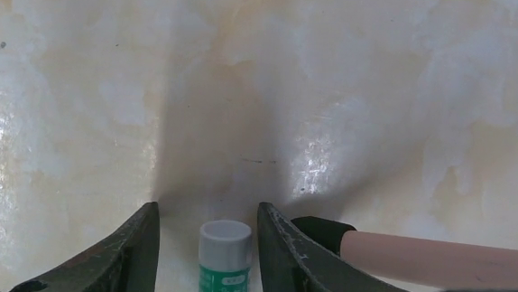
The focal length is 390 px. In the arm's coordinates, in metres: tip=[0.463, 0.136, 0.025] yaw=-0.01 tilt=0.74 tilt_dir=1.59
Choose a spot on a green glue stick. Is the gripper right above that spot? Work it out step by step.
Green glue stick: pixel (226, 234)
Going straight down, the gripper lands at: (210, 206)
Error right in the picture ≈ 0.006 m
Error up in the picture ≈ -0.006 m
Picture right, in the arm's axes = (cos(yaw), sin(yaw)) = (cos(-0.01), sin(-0.01)) = (1.000, -0.010)
Picture up, in the arm's axes = (-sin(yaw), cos(yaw)) = (0.010, 1.000)
Move = error right * picture right + error up * picture up = 0.006 * (1.000, -0.010) + (-0.006) * (0.010, 1.000) = (0.006, -0.006) m
New position = tip + move = (0.463, 0.136) + (0.006, -0.006) = (0.469, 0.130) m
Distance to move = sqrt(0.006^2 + (-0.006)^2) = 0.008 m
Lined up (within 0.02 m)? 0.008 < 0.02, so yes
